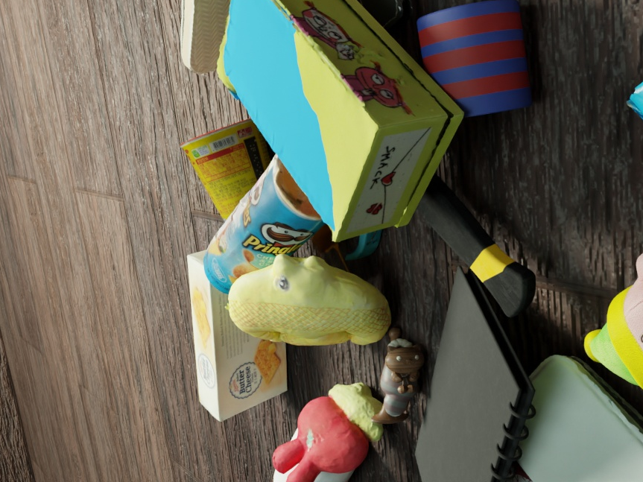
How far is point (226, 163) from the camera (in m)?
0.741
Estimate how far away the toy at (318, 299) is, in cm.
68.8
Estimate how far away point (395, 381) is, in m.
0.667
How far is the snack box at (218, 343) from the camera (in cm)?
84.8
